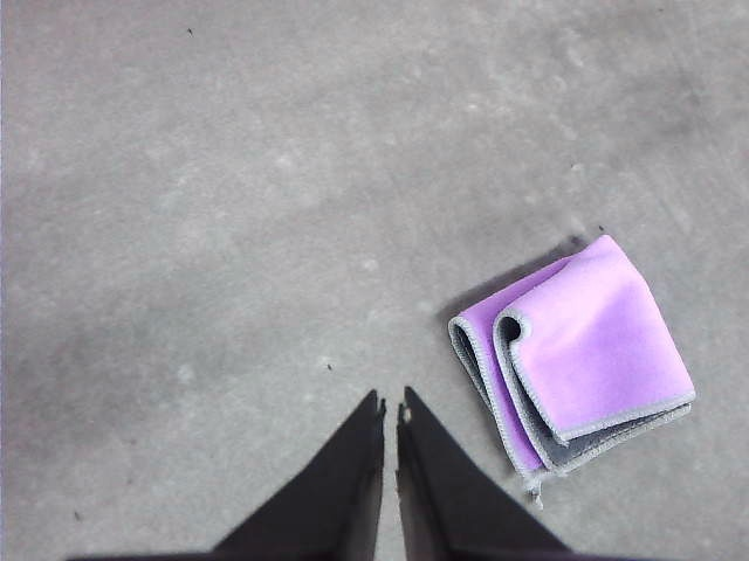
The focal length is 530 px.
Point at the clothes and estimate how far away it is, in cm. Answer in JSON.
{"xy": [579, 357], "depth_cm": 34.4}
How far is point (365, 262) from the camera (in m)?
0.346
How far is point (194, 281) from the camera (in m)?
0.320
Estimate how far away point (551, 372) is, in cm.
33.6
